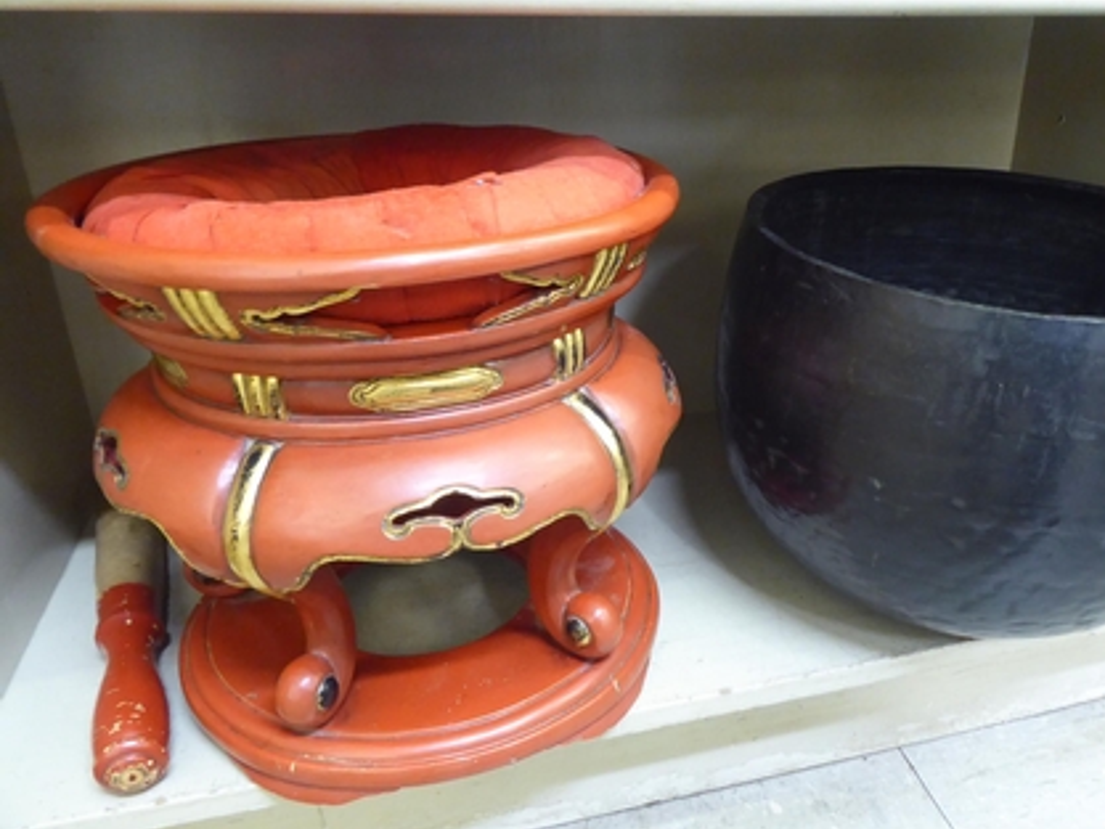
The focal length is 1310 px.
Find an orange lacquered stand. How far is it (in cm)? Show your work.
Position in the image: (382, 427)
Opposite edges: (319, 141), (462, 772)
Size in the image = √((462 − 319)² + (772 − 141)²) = 647 px
Actual size ≈ 39.8 cm
Depth = focal length × actual size ÷ size in the image = 1310 × 39.8 ÷ 647 = 80.6 cm
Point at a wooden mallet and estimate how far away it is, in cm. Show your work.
Position in the image: (131, 655)
Opposite edges: (123, 512), (131, 793)
Size in the image = √((131 − 123)² + (793 − 512)²) = 281 px
Actual size ≈ 20.6 cm
Depth = focal length × actual size ÷ size in the image = 1310 × 20.6 ÷ 281 = 96.0 cm
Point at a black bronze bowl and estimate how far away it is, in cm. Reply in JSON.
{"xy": [1000, 390], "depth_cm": 84.0}
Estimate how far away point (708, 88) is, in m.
1.26
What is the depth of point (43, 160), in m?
1.12
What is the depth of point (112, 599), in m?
0.99
